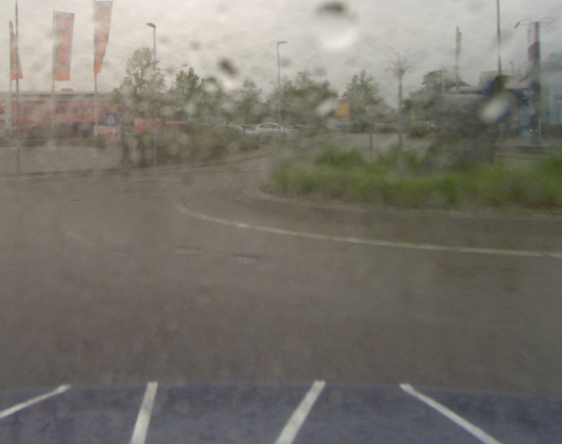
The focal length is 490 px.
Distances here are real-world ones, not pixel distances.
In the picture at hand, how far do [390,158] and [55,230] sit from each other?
33.6 feet

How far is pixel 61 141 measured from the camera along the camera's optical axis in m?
28.6

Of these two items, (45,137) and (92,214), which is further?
(45,137)

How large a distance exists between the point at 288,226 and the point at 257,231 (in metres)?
0.69

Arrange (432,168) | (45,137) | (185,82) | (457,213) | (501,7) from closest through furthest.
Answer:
1. (457,213)
2. (432,168)
3. (501,7)
4. (45,137)
5. (185,82)

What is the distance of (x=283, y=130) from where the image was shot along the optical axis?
49213mm

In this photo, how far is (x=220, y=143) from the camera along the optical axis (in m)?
30.4

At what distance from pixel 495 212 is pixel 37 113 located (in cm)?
7514

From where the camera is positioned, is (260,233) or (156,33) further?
(156,33)

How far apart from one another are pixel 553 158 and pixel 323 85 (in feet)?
144

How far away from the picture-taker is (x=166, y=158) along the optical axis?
2763 cm

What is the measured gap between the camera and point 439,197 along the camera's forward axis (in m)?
9.29

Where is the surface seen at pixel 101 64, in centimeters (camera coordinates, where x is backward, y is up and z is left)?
(-2646, 902, 1047)

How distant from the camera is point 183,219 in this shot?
33.1 ft

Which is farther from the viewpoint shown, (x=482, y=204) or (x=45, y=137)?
(x=45, y=137)

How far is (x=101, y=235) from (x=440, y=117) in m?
9.32

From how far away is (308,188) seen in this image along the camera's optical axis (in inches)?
429

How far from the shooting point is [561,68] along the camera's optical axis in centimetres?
4120

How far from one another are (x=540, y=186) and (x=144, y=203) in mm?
8103

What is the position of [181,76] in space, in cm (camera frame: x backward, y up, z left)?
(-5938, 1806, 1248)

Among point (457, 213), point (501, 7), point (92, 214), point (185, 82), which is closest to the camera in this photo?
point (457, 213)

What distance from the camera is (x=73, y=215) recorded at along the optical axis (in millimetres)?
10394

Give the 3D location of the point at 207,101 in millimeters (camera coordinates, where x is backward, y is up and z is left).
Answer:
(-61125, 15128, 9458)
